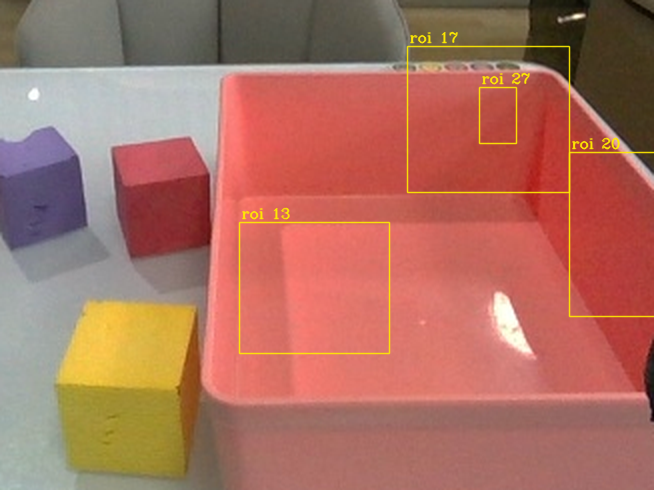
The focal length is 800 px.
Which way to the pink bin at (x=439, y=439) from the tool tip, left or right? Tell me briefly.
That's right.
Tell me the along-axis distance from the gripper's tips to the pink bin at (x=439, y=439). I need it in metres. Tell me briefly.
Around 0.146 m to go.
